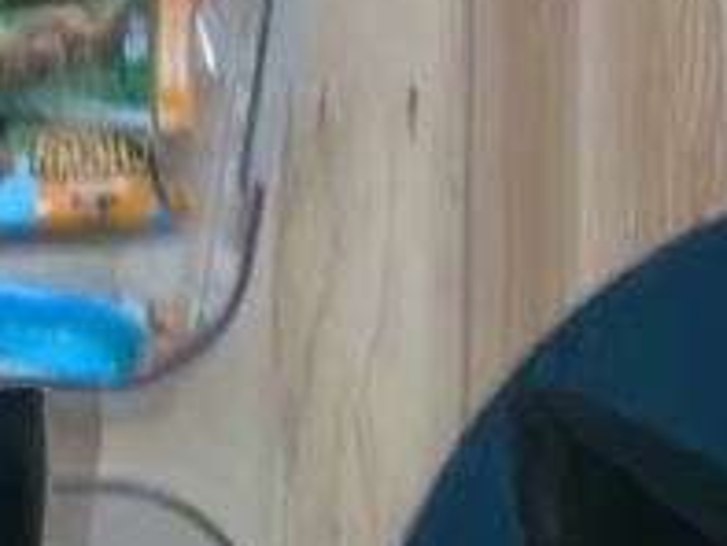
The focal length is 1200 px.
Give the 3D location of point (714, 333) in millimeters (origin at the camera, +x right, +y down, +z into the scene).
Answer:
(97, 17, 356)

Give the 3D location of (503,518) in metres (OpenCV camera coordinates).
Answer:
(0.036, 0.066, 0.333)

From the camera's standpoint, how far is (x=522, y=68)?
0.374m

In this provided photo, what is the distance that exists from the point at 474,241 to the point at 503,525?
0.081 m

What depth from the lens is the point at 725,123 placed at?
378 mm

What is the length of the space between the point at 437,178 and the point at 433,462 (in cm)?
8.3

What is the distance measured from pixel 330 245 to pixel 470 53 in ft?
0.250

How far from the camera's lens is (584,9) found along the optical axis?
38.3 centimetres

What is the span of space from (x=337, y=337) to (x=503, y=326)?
0.156ft

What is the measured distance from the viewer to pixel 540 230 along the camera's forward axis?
0.360 meters

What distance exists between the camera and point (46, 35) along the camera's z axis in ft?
1.064

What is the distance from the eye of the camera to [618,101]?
0.375m

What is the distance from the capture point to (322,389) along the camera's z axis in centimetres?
33.8

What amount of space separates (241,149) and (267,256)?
0.034 m

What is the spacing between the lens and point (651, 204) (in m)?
0.367

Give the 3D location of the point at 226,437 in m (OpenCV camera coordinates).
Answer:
(-0.039, 0.045, 0.331)

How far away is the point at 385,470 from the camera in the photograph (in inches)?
13.18
